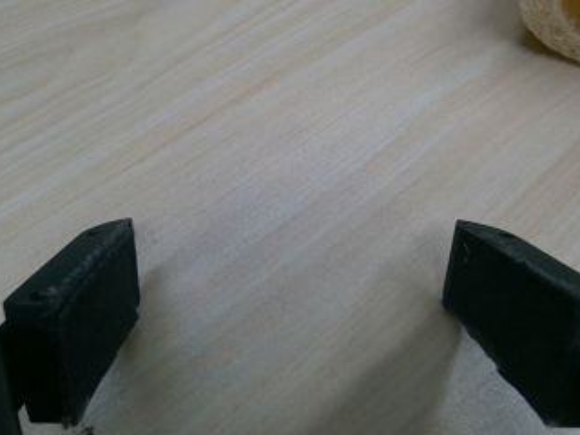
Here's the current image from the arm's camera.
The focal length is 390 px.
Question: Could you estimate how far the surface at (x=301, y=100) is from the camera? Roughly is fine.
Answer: 14cm or so.

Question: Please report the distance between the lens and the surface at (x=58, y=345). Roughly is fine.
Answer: I'd estimate 6cm.

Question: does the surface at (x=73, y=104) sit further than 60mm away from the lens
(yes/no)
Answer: Yes.

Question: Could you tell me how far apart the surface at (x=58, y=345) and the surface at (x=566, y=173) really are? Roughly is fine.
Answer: 15cm or so.

